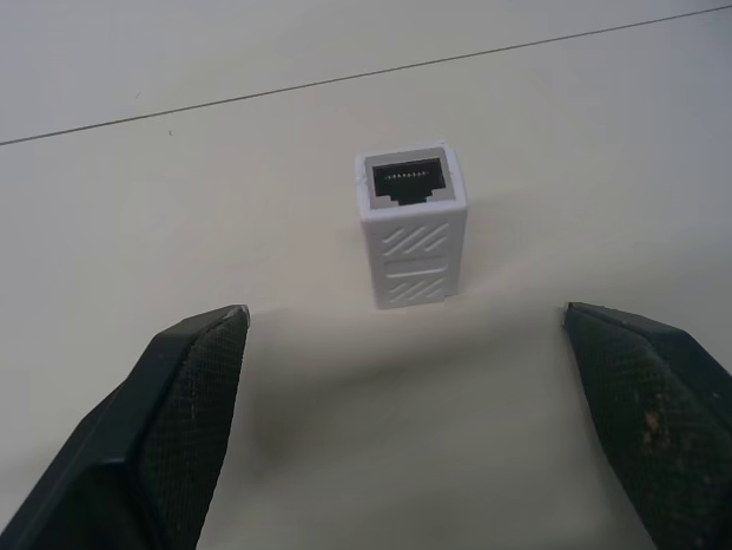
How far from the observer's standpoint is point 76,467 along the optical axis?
0.056 m

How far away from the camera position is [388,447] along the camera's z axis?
94mm

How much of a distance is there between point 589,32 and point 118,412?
17.9 cm

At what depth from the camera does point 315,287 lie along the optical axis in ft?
0.369

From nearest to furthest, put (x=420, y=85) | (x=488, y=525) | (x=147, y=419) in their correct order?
(x=147, y=419) → (x=488, y=525) → (x=420, y=85)

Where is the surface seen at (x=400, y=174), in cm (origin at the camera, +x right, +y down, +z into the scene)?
(0.7, -2.0, 9.1)

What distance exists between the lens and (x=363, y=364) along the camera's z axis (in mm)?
103

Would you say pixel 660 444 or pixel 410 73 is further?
pixel 410 73

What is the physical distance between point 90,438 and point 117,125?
0.131 metres

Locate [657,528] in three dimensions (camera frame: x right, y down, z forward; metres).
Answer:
(0.043, 0.037, 0.067)

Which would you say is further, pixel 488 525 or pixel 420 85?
pixel 420 85

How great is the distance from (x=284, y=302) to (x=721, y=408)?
0.276 feet

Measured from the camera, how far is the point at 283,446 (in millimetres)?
94

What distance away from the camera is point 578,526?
84mm

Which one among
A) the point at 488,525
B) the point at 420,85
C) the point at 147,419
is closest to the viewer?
the point at 147,419

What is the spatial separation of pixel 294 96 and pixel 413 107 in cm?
4.0

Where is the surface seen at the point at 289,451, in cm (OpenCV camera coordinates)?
(-1.5, 3.6, 9.3)

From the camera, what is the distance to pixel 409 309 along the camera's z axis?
4.26 inches

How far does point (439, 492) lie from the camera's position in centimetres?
8.8

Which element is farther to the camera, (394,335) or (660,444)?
(394,335)

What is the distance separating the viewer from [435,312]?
4.23 inches

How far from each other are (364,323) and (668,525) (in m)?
0.066

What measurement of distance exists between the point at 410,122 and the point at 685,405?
108mm
